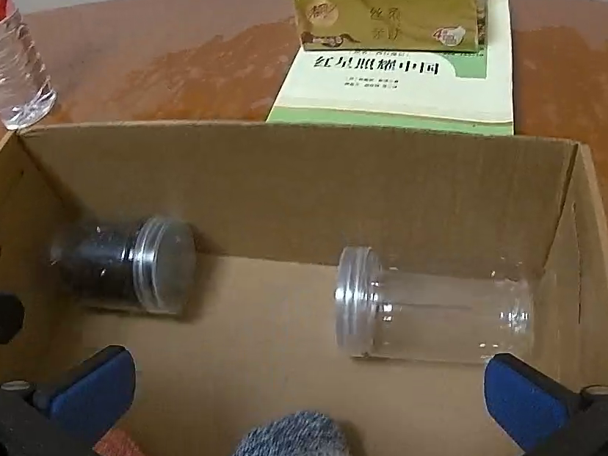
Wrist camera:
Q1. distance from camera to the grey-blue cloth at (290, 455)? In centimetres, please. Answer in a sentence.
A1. From the viewpoint of this photo, the grey-blue cloth at (290, 455) is 21 cm away.

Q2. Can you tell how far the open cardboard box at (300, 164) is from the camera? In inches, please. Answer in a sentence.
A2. From where the picture was taken, the open cardboard box at (300, 164) is about 10 in away.

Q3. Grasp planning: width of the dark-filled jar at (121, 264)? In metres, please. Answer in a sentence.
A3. The breadth of the dark-filled jar at (121, 264) is about 0.05 m.

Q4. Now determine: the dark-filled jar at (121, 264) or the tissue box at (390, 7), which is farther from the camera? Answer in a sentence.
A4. Of the dark-filled jar at (121, 264) and the tissue box at (390, 7), the camera is farther from the tissue box.

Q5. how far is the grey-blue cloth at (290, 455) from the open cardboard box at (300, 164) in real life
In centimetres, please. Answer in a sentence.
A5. The real-world distance between the open cardboard box at (300, 164) and the grey-blue cloth at (290, 455) is approximately 13 cm.

